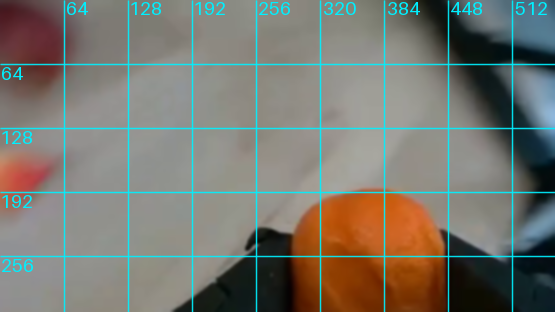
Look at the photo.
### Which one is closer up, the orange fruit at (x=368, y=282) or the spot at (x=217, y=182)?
orange fruit at (x=368, y=282)

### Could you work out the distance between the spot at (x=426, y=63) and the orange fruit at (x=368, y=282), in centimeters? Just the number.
43.8

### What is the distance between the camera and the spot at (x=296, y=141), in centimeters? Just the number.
35.0

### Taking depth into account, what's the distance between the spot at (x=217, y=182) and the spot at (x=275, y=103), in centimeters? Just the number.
8.8

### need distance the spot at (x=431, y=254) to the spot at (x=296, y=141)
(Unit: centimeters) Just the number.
26.6

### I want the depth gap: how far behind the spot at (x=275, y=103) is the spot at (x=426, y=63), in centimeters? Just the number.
11.9

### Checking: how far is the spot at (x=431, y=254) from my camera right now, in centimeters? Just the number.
8.6

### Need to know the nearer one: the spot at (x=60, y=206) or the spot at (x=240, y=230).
spot at (x=60, y=206)

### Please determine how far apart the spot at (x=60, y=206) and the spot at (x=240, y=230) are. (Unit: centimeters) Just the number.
11.3

